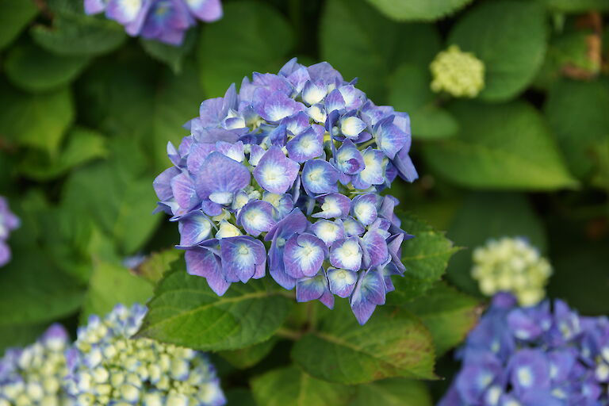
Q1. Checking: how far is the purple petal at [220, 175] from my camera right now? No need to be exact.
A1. 21 inches

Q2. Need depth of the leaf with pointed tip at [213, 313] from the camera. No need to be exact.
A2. 24 inches

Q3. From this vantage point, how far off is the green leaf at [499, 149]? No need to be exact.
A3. 35 inches

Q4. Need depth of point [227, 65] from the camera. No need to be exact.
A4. 34 inches

